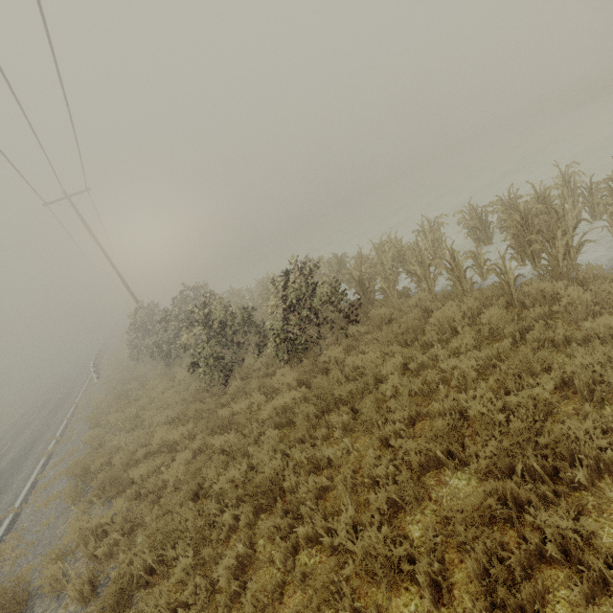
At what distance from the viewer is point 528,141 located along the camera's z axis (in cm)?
2786

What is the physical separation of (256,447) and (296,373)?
2.23m

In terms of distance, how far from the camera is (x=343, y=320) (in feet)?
32.0

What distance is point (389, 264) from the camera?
1056cm

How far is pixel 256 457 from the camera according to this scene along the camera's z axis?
601 centimetres

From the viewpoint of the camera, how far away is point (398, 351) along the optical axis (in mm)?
6715

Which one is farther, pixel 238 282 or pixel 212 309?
pixel 238 282

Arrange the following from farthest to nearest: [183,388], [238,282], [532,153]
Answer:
[238,282]
[532,153]
[183,388]

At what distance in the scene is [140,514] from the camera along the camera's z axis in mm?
6152

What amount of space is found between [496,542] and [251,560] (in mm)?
3285

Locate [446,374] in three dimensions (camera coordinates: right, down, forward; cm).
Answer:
(247, 119, 540)

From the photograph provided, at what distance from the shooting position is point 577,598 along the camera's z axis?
8.12 feet

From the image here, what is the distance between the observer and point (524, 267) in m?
8.23

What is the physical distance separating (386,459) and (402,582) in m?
1.37

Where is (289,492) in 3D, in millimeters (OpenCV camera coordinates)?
(-259, 2880, 4738)

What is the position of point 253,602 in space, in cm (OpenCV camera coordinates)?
(-65, 363, 375)

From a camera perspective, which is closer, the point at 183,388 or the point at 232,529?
the point at 232,529

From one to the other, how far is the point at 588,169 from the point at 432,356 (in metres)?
13.8

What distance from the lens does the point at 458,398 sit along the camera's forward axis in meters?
4.90

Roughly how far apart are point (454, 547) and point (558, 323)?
392 centimetres

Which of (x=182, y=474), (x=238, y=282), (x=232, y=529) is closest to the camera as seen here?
(x=232, y=529)

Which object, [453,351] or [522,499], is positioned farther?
[453,351]
